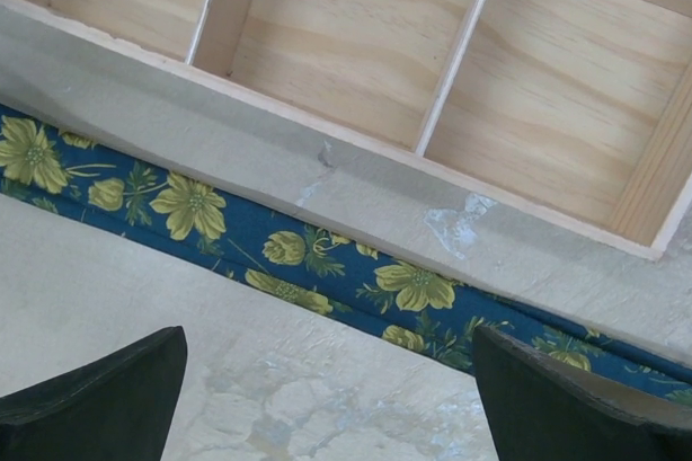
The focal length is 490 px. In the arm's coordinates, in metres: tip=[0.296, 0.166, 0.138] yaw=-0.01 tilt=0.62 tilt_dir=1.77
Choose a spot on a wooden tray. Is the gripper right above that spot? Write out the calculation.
Wooden tray: at (535, 64)
Where the gripper would land: (359, 253)
Gap right in the image: about 0.088 m
Gap up in the image: about 0.097 m
Image right, in the arm's axes = (cos(yaw), sin(yaw)) = (cos(-0.01), sin(-0.01)) = (1.000, -0.010)
Image up, in the arm's axes = (-sin(yaw), cos(yaw)) = (0.010, 1.000)
Move = gap right * image right + gap up * image up = 0.088 * (1.000, -0.010) + 0.097 * (0.010, 1.000) = (0.089, 0.096) m
Target = tip + move = (0.296, 0.166) + (0.089, 0.096) = (0.385, 0.262) m
Length of the move = sqrt(0.089^2 + 0.096^2) = 0.131 m
Lined up (within 0.02 m)? 0.131 >= 0.02, so no
